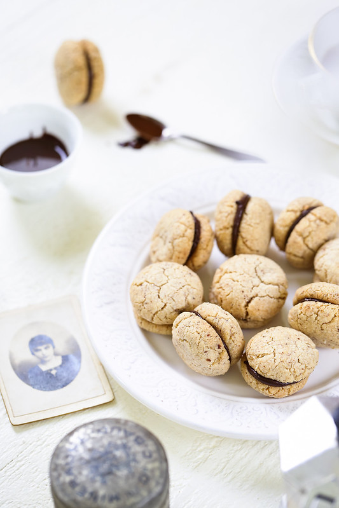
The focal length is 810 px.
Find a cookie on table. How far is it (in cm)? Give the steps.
Location: (278, 361)
Edges: (242, 376), (315, 346)
Apparent size = √((315 - 242)² + (376 - 346)²) = 79 px
True size ≈ 4.1 cm
Depth = focal length · true size / apparent size = 810 · 4.1 / 79 = 42.0 cm
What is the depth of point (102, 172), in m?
0.565
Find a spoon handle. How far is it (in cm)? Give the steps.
Location: (224, 150)
Edges: (178, 136), (264, 161)
Apparent size = √((264 - 178)² + (161 - 136)²) = 90 px
True size ≈ 6.2 cm
Depth = focal length · true size / apparent size = 810 · 6.2 / 90 = 55.8 cm
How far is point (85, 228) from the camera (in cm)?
53.4
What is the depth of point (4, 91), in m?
0.609
